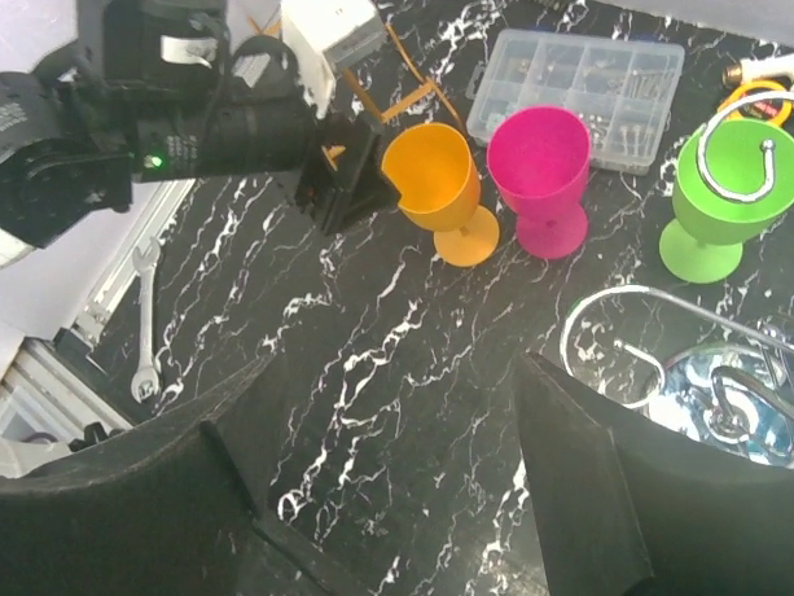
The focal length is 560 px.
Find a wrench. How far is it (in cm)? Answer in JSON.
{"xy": [144, 258], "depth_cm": 77.3}
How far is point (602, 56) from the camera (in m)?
0.596
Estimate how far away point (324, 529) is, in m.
0.597
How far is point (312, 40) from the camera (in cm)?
32.4
